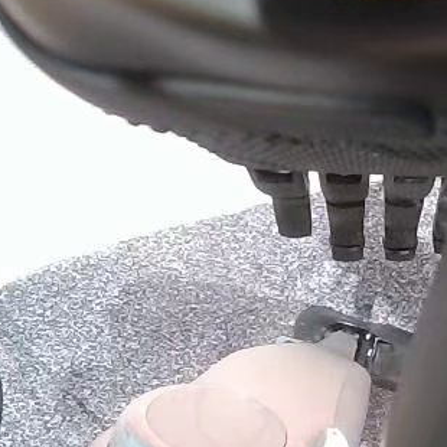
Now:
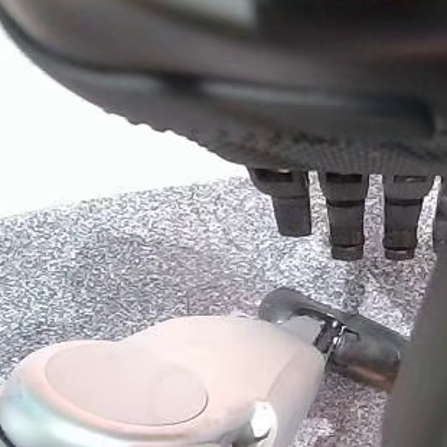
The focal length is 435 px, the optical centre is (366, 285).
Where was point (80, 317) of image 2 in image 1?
[126, 352]
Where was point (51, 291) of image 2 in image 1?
[98, 329]
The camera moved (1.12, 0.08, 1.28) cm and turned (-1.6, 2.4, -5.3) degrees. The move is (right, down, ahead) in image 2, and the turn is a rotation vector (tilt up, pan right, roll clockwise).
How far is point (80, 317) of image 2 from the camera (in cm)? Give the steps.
Match in image 1: (126, 352)
Lens distortion: small
Corrected for the turn = (126, 352) rotated by (1.6, -2.4, 5.3) degrees = (98, 317)
Shift in x = 98 - 80 = 18 px
Pixels from centre = 98 - 366 = -268 px
Depth = (focal length · move right - pixels from centre · move ahead) / shift = (435 · 1.12 - (-268) · 1.28) / 18 = (487.2 - (-343.04)) / 18 = 830.24 / 18 = 46.1 cm
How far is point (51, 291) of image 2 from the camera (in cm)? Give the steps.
Match in image 1: (98, 329)
Lens distortion: small
Corrected for the turn = (98, 329) rotated by (1.6, -2.4, 5.3) degrees = (70, 291)
Shift in x = 70 - 51 = 19 px
Pixels from centre = 70 - 366 = -296 px
Depth = (focal length · move right - pixels from centre · move ahead) / shift = (435 · 1.12 - (-296) · 1.28) / 19 = (487.2 - (-378.88)) / 19 = 866.08 / 19 = 45.6 cm
